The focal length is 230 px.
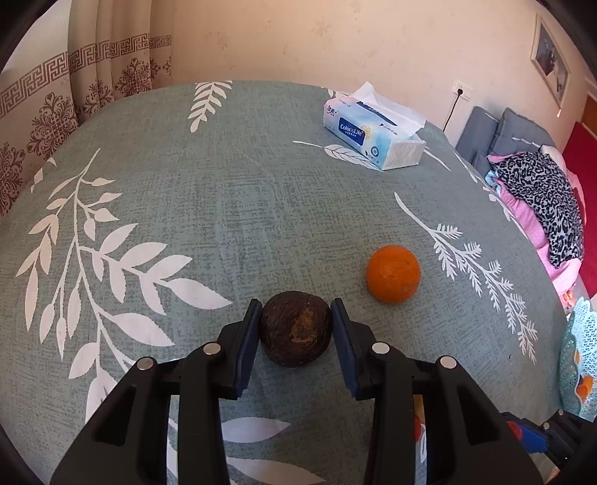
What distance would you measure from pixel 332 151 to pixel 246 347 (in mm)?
240

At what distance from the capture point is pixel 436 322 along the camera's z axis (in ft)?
0.475

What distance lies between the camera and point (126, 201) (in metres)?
0.160

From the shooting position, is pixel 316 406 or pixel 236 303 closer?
pixel 316 406

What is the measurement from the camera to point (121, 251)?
134mm

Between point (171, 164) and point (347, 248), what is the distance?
0.611ft

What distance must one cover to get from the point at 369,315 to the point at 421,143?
24.0 centimetres

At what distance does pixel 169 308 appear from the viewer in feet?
0.397

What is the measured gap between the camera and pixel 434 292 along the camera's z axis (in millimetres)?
160

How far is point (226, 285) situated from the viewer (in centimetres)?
13.8

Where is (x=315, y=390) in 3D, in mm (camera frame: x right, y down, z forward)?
(11, 79, 109)

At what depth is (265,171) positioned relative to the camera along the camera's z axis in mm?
210

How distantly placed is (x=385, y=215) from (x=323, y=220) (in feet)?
0.214

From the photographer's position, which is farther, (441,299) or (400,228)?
(400,228)

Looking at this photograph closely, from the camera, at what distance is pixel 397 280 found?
0.132 m

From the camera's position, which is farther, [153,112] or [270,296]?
[153,112]

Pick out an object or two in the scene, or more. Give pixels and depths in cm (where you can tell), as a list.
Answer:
- tissue box [374,134]: 23.4 cm
- dark brown round fruit [297,328]: 10.8 cm
- orange [393,273]: 13.3 cm
- teal basket [581,357]
- grey-green leaf-print cloth [186,186]: 18.2 cm

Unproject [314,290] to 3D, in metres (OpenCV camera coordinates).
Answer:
(0.012, 0.028, 0.148)
